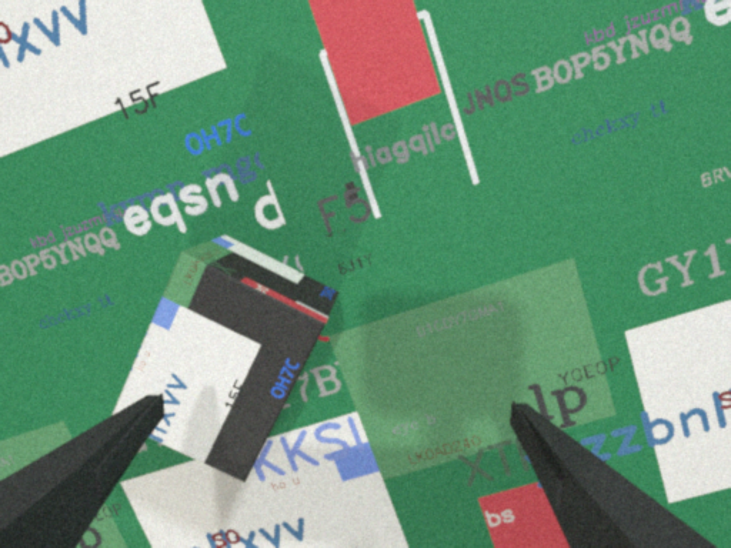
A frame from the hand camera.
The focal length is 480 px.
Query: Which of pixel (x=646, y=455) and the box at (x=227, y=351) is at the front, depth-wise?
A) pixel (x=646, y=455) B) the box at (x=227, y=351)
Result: B) the box at (x=227, y=351)
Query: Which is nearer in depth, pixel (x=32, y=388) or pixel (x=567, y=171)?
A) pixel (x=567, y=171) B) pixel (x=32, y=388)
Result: A) pixel (x=567, y=171)
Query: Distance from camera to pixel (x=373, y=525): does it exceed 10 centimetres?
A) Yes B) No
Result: A) Yes
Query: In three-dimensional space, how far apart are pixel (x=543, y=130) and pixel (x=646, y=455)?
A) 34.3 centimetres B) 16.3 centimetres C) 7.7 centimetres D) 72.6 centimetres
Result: B) 16.3 centimetres
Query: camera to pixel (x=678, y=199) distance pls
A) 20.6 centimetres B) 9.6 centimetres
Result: A) 20.6 centimetres
